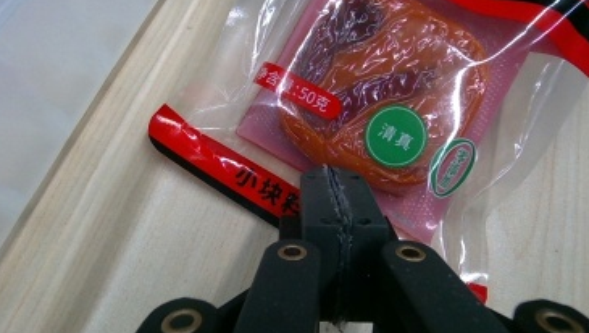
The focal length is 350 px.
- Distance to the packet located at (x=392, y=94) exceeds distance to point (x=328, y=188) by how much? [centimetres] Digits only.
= 2.5
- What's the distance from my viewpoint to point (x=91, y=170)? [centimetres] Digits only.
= 11.5
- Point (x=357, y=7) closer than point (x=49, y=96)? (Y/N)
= N
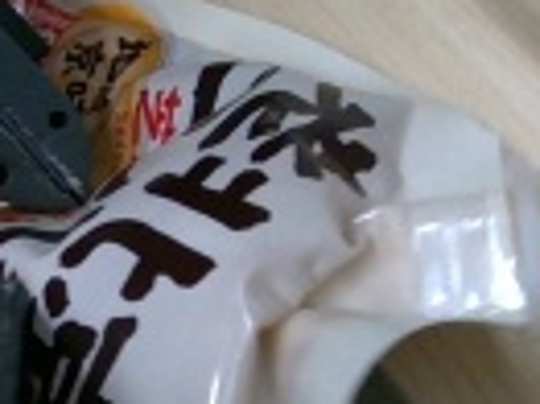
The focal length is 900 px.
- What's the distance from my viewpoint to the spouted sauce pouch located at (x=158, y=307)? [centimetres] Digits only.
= 7.5
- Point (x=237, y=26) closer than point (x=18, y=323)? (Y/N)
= N
